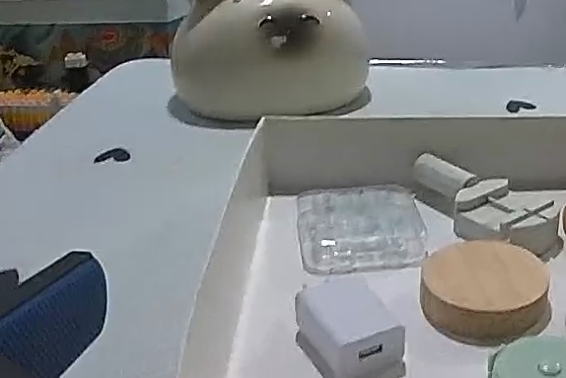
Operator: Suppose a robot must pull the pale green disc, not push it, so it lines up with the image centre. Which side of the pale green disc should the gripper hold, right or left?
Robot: Left.
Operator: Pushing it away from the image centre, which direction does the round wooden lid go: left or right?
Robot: Right.
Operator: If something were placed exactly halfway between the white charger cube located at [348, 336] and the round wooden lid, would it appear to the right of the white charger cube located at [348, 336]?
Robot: Yes.
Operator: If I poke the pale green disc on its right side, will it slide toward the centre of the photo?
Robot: Yes.
